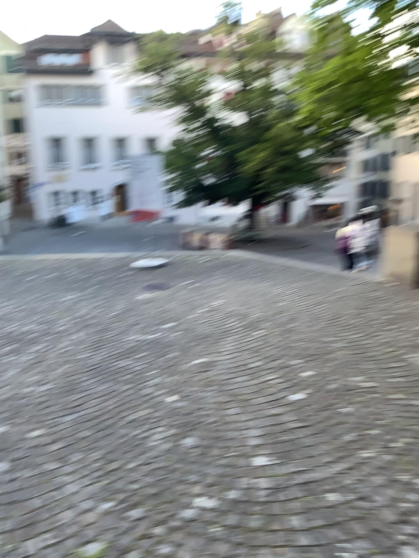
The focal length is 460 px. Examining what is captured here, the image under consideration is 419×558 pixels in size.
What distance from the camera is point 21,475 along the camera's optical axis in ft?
7.51

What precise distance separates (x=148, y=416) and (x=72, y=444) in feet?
1.68

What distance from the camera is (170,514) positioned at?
76.2 inches

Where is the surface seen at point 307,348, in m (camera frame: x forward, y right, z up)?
(4.19, 0.90, -0.69)

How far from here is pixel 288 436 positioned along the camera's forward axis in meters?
2.60

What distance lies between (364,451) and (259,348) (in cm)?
187

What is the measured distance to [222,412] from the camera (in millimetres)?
2947

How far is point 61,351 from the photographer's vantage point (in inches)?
172

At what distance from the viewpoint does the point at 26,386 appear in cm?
351

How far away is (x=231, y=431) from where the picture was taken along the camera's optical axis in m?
2.67

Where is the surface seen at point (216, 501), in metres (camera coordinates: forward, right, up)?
(2.02, 0.03, -1.00)

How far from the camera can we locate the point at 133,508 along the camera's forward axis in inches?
78.2

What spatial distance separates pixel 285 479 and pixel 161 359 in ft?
6.57

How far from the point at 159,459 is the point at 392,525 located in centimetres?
112

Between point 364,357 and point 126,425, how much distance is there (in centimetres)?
215

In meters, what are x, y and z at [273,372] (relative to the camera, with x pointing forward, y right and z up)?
(3.63, 0.50, -0.78)

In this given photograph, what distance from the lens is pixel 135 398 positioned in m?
3.20
